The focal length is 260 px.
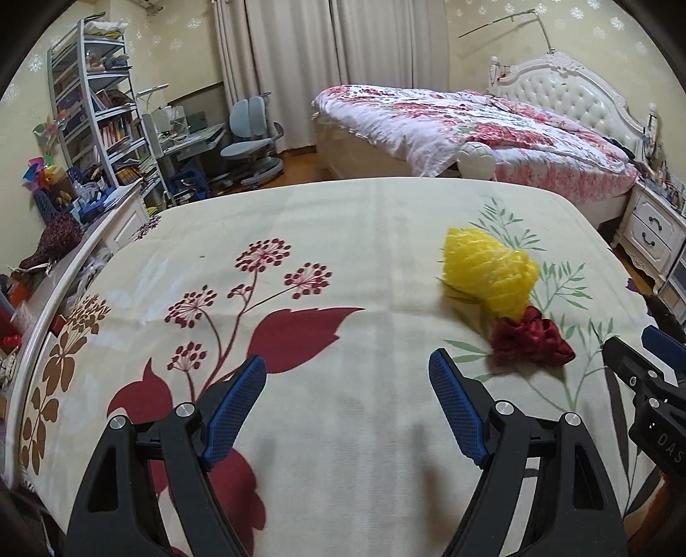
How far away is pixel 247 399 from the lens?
0.096 m

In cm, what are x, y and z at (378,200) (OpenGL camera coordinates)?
(4.1, 10.7, -30.7)

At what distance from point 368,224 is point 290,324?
139 millimetres

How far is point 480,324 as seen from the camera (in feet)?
0.550

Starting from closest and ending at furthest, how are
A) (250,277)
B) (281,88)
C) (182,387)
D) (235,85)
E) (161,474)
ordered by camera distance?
(161,474) < (182,387) < (250,277) < (235,85) < (281,88)

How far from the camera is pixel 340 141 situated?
1.357 meters

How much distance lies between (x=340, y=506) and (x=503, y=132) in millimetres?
863

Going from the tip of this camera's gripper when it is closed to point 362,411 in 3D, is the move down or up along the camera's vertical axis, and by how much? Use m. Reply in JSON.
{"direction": "down", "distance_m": 0.035}

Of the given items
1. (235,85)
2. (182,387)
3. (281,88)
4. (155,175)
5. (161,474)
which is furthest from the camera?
(281,88)

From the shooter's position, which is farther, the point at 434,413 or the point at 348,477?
the point at 434,413

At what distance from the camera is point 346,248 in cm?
24.4

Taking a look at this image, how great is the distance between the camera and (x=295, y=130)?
237.8cm

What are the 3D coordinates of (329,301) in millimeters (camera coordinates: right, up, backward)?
(-12, -10, -199)

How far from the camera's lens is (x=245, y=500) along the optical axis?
0.331 ft

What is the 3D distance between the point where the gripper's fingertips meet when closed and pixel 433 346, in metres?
0.066

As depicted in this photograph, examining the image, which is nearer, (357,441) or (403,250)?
(357,441)

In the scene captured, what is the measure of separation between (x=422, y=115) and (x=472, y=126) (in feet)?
0.614

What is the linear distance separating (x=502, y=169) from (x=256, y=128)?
2.176 m

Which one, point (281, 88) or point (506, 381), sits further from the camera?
point (281, 88)

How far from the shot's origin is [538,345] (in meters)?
0.127

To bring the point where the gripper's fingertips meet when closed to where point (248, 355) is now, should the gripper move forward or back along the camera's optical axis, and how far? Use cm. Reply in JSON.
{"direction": "forward", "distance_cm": 4.1}

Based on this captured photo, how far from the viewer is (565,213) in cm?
27.3

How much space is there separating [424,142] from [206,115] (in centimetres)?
256.9

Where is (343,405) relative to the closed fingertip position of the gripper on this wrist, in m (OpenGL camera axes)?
(0.000, -0.033, -0.011)

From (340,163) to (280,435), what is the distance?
172.1 centimetres

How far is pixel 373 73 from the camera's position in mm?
2099

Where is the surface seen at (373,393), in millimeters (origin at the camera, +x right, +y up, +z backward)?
(17, -61, -145)
